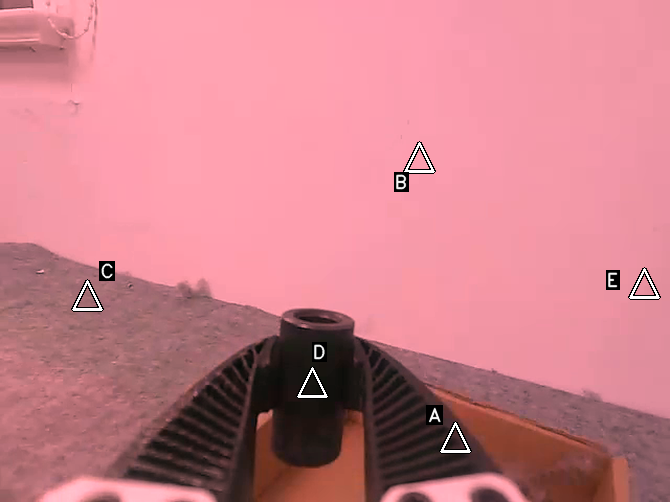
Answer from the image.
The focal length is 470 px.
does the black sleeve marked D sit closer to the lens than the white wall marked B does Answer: Yes.
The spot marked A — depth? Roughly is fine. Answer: ~9cm.
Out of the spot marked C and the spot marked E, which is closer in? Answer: The spot marked E.
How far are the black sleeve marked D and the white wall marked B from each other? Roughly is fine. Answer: ~28cm.
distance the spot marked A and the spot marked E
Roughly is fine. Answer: ~30cm.
